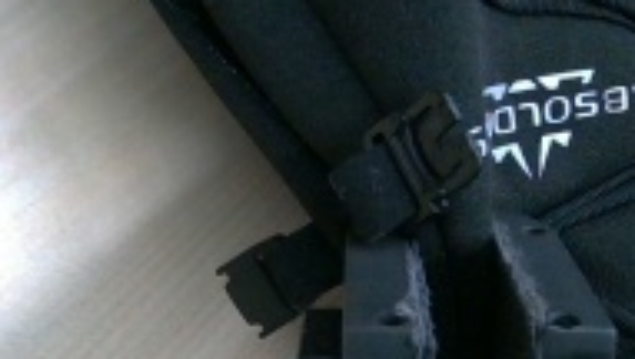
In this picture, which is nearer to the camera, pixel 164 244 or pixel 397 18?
pixel 397 18

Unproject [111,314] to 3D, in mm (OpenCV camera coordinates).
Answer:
(-39, 26, 140)

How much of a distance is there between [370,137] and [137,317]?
2.71 inches

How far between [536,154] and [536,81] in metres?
0.012

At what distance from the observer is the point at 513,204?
0.109m

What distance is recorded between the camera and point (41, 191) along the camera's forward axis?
144 mm

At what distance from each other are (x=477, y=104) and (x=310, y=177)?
0.026 m

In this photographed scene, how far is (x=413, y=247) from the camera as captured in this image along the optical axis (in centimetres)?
9.6

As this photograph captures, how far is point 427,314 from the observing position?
9.0cm

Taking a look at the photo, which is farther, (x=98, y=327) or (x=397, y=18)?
(x=98, y=327)

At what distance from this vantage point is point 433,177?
0.095 metres

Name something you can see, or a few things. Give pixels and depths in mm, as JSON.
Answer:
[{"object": "small black buckle", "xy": [420, 161], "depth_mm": 95}]

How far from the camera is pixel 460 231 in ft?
0.325

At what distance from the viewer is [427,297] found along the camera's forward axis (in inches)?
3.70

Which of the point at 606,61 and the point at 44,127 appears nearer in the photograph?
the point at 606,61

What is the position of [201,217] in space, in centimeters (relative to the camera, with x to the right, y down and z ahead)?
(-2.4, 0.8, 15.6)

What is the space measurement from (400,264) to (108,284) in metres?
0.073

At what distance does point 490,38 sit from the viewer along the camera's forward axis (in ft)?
0.369
